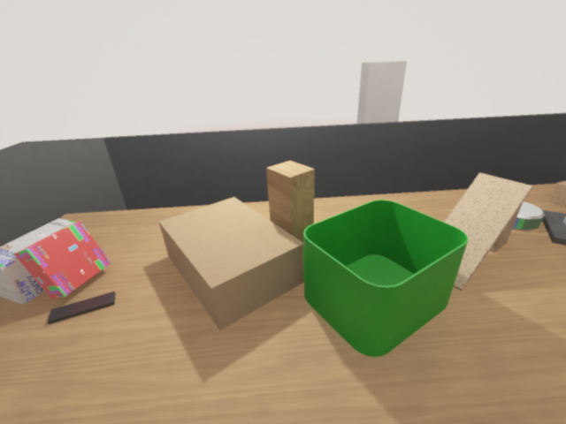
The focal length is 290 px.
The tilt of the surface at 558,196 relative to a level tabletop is 90°.
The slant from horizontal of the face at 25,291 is 90°.
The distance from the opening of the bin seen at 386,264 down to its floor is 11.6 centimeters.
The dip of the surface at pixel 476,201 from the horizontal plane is 38°.
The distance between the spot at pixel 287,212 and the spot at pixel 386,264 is 20.7 centimeters.
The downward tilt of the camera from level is 28°.
